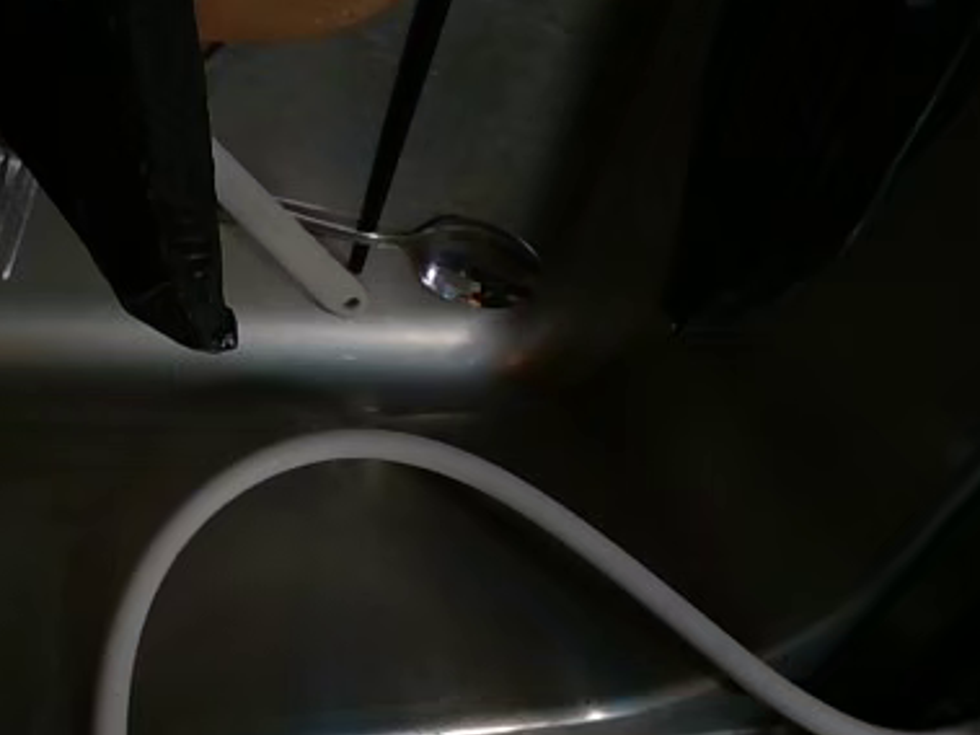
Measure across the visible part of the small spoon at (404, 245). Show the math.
Physical span ≈ 10.8 cm
Edge pixels: (299, 219), (538, 278)
Span in the image = √((538 - 299)² + (278 - 219)²) = 246 px
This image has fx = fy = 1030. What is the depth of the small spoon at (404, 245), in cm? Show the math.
Depth = focal length · physical span / span in the image = 1030 · 10.8 / 246 = 45.2 cm
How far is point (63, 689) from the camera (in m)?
0.33
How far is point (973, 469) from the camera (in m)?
0.31
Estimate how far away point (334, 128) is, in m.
0.40
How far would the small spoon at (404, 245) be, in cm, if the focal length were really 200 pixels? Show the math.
Depth = focal length · physical span / span in the image = 200 · 10.8 / 246 = 8.8 cm
